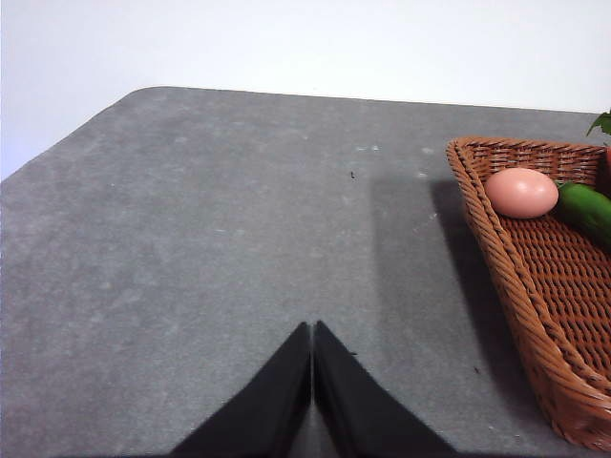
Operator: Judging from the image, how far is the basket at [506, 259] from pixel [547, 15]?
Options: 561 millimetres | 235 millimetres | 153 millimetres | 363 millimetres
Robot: 561 millimetres
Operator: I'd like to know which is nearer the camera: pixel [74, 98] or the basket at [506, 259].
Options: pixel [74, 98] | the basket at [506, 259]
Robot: the basket at [506, 259]
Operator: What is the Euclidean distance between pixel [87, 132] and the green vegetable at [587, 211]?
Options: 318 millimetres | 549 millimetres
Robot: 549 millimetres
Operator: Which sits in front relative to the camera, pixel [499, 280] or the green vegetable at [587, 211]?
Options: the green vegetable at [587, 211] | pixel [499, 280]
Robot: pixel [499, 280]
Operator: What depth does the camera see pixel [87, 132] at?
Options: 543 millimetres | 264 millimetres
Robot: 543 millimetres
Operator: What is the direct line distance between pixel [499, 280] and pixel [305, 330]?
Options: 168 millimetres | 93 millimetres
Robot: 168 millimetres
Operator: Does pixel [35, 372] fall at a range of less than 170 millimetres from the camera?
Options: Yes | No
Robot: No
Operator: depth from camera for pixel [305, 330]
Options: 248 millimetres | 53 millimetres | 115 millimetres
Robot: 115 millimetres
